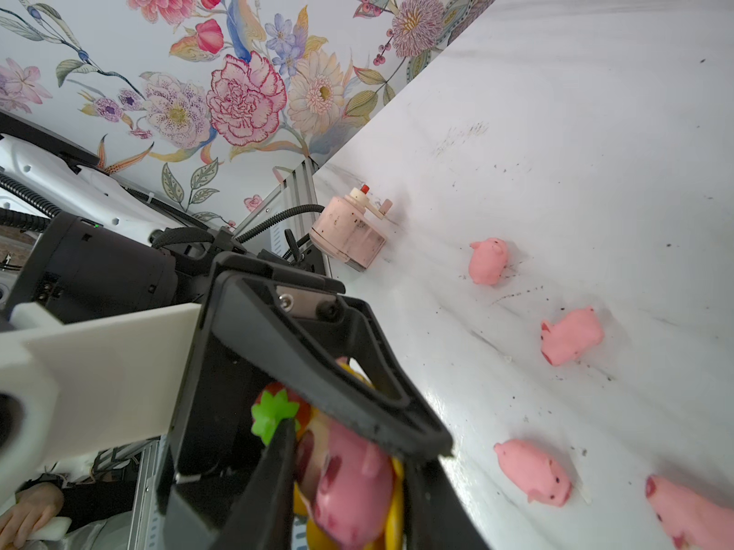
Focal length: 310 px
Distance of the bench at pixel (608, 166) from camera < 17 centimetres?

no

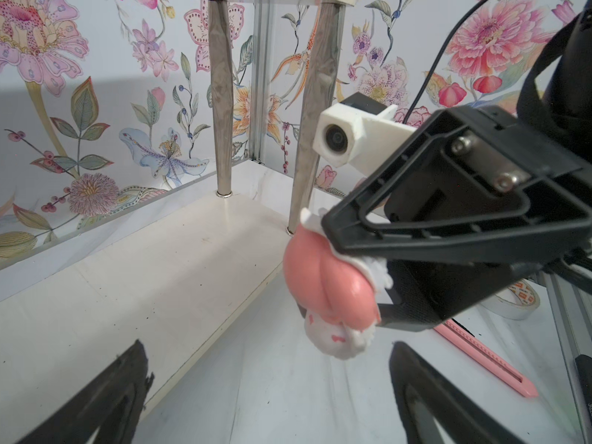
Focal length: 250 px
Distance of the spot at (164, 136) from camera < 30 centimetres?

no

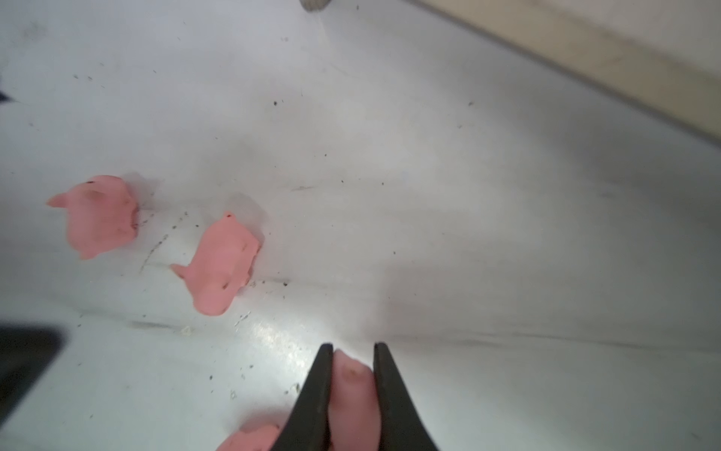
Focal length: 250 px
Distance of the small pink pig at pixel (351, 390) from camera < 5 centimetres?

no

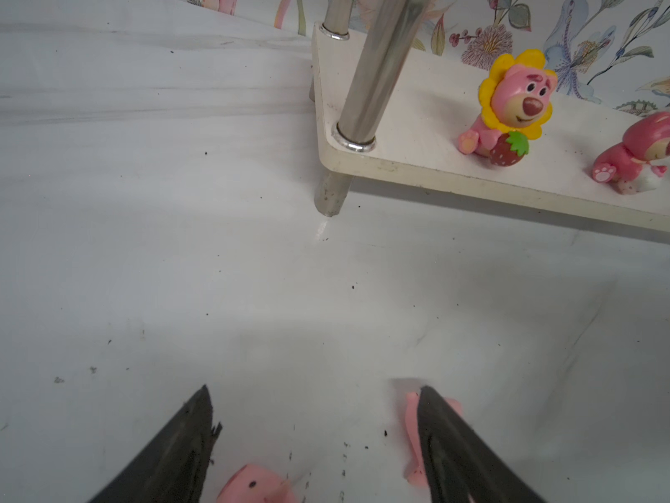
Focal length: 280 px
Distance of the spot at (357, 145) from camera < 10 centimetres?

no

